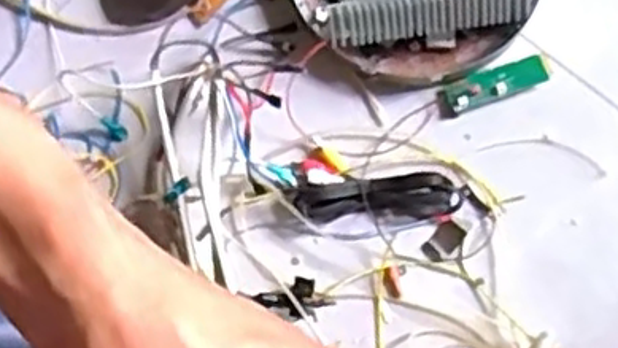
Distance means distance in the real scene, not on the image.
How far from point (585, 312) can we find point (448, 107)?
7.36 inches

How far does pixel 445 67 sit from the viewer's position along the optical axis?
757 mm

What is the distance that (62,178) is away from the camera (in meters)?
0.300

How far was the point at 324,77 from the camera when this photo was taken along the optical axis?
75.8 centimetres

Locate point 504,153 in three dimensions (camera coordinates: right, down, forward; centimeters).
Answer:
(15.1, -1.6, 74.2)

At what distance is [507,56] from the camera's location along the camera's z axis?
747 mm

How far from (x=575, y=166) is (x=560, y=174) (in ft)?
0.047

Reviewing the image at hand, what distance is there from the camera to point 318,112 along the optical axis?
74.9cm

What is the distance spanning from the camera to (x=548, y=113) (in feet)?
2.454

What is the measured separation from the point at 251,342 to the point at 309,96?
46.0 cm

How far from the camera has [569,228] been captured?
0.726m

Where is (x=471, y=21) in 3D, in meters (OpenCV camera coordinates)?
(0.124, -0.116, 0.734)

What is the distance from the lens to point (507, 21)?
741 millimetres

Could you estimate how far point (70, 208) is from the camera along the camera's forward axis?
295 mm

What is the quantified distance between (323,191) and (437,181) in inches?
3.47

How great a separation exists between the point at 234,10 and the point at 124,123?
0.122 m

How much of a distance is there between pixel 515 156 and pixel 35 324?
0.505 meters

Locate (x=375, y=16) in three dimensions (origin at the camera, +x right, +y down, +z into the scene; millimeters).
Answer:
(51, -119, 735)
